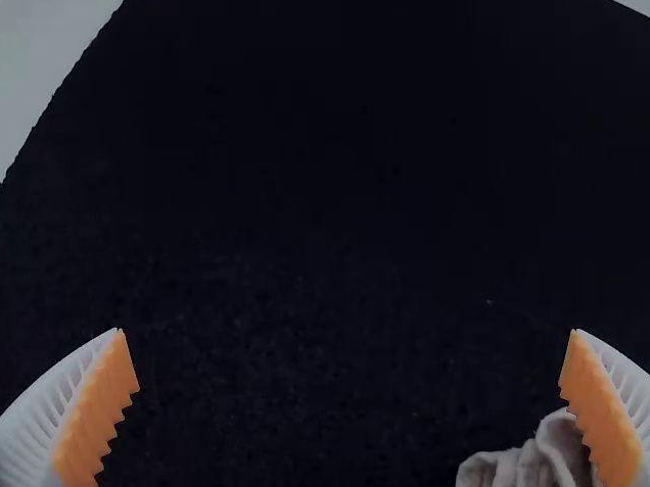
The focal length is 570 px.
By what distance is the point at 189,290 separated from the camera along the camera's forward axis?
29.6 centimetres

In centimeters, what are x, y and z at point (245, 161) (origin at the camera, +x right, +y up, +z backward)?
(-5.1, 5.2, -35.3)

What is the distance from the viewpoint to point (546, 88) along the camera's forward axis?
0.459 metres

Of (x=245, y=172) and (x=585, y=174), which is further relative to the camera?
(x=585, y=174)

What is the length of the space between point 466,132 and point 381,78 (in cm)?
8.0

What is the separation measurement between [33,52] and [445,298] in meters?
0.373

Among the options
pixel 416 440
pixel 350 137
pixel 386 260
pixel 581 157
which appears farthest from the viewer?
pixel 581 157

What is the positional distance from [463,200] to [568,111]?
0.173m

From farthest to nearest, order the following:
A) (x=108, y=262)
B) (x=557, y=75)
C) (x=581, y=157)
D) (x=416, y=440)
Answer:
1. (x=557, y=75)
2. (x=581, y=157)
3. (x=108, y=262)
4. (x=416, y=440)

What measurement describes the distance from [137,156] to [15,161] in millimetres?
95

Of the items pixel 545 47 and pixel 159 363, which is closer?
pixel 159 363

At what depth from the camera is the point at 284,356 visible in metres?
0.282

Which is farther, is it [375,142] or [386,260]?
[375,142]

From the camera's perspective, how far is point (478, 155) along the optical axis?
389 millimetres

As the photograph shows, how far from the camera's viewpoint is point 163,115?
0.368 metres

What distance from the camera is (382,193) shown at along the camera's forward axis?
0.354 m

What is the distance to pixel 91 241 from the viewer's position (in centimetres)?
30.3

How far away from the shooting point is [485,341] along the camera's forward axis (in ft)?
0.994

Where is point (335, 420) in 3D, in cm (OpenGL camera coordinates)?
(0.5, -8.7, -26.7)

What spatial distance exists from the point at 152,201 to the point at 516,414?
244mm

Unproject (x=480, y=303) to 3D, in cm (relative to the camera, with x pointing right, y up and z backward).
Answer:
(9.0, -3.5, -31.7)

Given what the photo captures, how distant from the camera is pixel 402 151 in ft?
1.241

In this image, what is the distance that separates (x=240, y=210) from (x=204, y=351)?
3.62 inches
